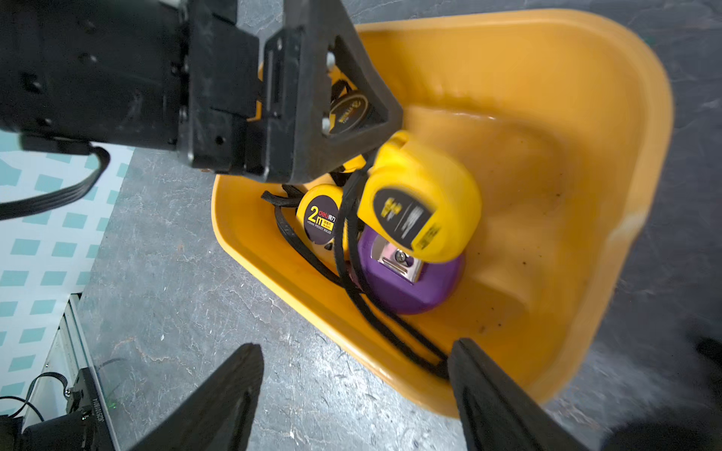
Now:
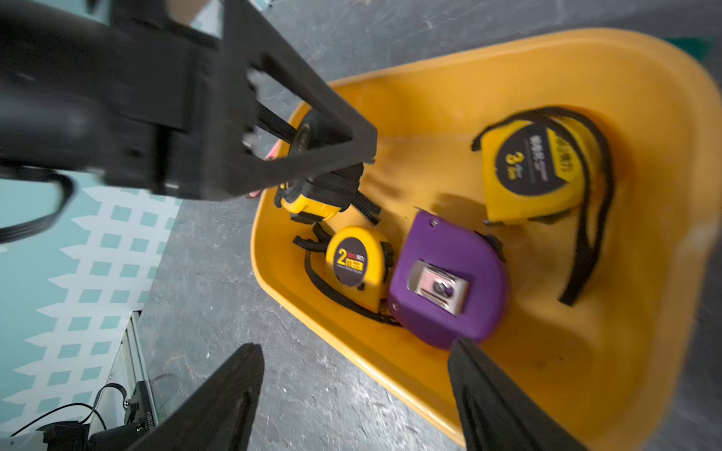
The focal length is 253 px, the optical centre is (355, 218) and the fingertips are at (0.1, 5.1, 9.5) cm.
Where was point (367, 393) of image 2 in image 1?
[329, 366]
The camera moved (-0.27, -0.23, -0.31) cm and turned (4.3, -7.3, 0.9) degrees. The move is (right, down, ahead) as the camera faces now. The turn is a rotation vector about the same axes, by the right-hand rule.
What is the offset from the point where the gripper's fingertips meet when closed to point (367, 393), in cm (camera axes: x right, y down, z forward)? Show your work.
Match in image 1: (329, 366)
Lens distortion: small
Without the rotation = (329, 366) rotated by (-4.3, 7.3, -0.9) degrees = (363, 392)
Parallax in x = 363 − 367 = -4 px, too small to triangulate
Depth ≈ 19.4 cm
Right of the camera ≈ 0.9 cm
Down from the camera ≈ 12.6 cm
From the fingertips = (right, down, depth) − fingertips = (0.9, 12.6, 19.4) − (0.1, 5.1, 9.5) = (0.8, 7.5, 9.9) cm
Is that point where the fingertips would close? no
